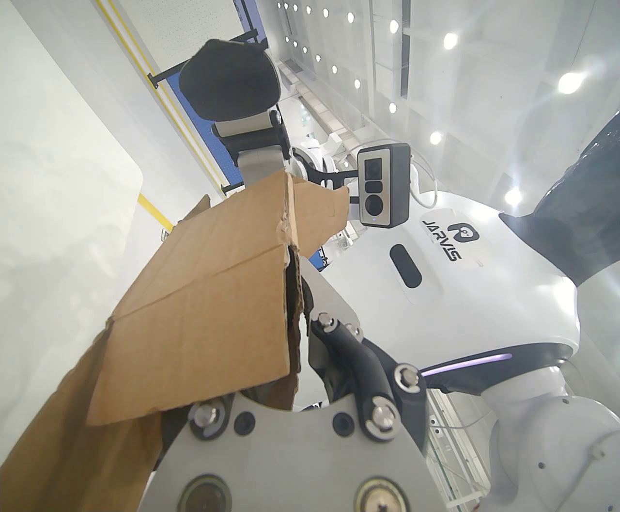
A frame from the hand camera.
Operator: ok so the carton wall at pixel (203, 310) and point (400, 504), which one is further away from the camera in this shot
Robot: the carton wall at pixel (203, 310)
Operator: Which of these is closer to the viewer: point (474, 475) or point (515, 43)?
Robot: point (515, 43)
Operator: Point (251, 165): less than 3 inches from camera? True or false?
Robot: false
Operator: What is the Euclidean distance between the carton wall at pixel (203, 310) and point (400, 504) in inches?
Robot: 3.0 inches
Operator: Find the depth of point (517, 200). [inches]
Robot: 147.1 inches
Operator: What distance is point (436, 494) from the camera at in inches?
Robot: 1.7 inches
